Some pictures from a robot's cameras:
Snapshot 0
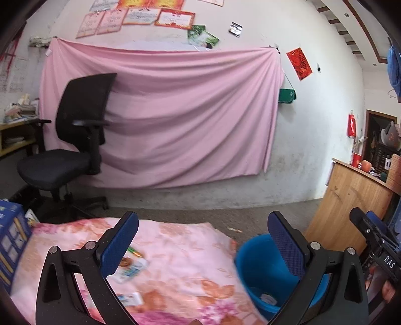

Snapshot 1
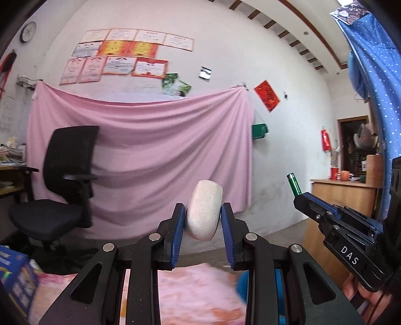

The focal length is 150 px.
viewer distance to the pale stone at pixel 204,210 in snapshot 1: 11 centimeters
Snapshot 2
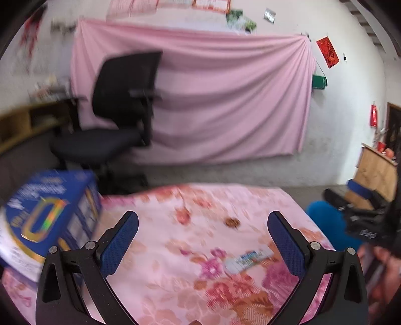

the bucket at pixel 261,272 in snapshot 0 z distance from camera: 41 centimeters
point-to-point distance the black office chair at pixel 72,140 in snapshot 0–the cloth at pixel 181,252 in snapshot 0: 96 centimeters
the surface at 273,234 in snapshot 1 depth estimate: 150 centimeters
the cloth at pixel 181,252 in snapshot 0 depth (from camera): 27 centimeters
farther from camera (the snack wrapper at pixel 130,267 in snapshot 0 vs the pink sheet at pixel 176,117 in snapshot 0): the pink sheet
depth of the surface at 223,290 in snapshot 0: 19 centimeters
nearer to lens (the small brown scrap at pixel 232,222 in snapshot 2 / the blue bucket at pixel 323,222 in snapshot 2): the small brown scrap
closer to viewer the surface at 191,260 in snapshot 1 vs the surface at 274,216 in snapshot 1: the surface at 191,260 in snapshot 1
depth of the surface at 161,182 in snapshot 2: 120 centimeters
